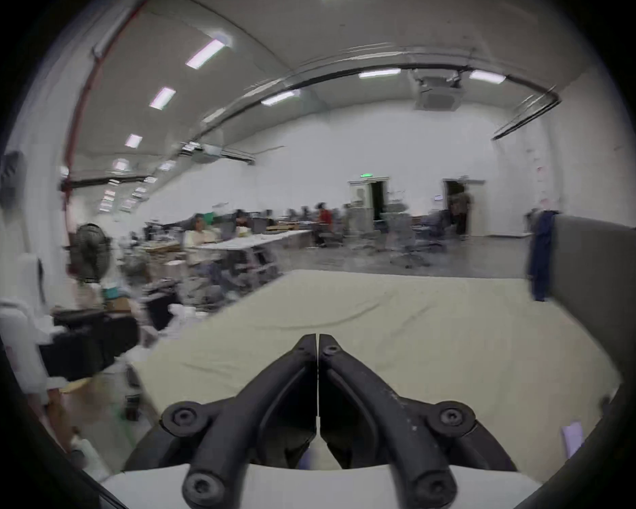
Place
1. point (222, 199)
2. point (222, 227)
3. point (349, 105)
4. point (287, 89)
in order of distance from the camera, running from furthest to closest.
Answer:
point (222, 199)
point (349, 105)
point (287, 89)
point (222, 227)

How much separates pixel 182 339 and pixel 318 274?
43.15 inches

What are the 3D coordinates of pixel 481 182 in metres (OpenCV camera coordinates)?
(5.820, -2.557, 4.888)

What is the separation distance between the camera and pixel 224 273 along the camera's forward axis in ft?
8.032

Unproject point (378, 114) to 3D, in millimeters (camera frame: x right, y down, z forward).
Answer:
(2284, -5330, 5825)

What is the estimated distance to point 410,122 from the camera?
5458 mm

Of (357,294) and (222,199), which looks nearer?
(357,294)

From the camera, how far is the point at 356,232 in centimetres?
420.0

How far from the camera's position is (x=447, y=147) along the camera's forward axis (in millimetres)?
5133

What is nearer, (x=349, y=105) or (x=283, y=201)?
(x=349, y=105)

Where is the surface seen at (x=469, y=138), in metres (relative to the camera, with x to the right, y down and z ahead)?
(5.446, -4.183, 4.644)

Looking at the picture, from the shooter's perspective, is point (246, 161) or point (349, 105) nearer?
point (349, 105)

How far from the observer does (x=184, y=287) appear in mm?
2537

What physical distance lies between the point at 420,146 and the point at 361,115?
2.565 metres

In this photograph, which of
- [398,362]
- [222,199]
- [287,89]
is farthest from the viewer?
[222,199]

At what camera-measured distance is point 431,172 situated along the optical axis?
18.519 feet

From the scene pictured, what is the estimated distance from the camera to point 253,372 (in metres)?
0.546

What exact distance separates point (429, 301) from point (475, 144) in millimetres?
7555

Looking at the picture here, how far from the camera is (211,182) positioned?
9.933 meters

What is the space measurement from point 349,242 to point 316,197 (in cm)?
297.2

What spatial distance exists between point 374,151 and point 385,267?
515.9 cm

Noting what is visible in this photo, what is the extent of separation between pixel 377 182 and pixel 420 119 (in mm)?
3049

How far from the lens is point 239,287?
8.657ft
